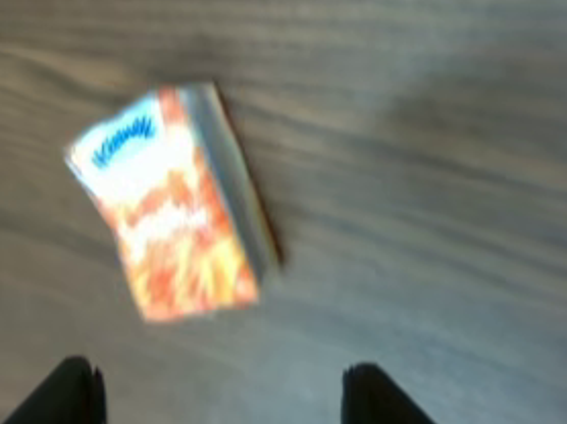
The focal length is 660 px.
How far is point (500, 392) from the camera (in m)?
0.221
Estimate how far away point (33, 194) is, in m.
0.279
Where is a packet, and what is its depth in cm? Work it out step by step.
Position in the image: (156, 162)
Edges: (134, 105), (213, 310)
Span in pixels = √((213 − 134)² + (310 − 105)²) = 220 px
True span ≈ 7.4 cm
Depth = focal length × true span / span in pixels = 660 × 7.4 / 220 = 22.2 cm
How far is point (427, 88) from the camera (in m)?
0.210
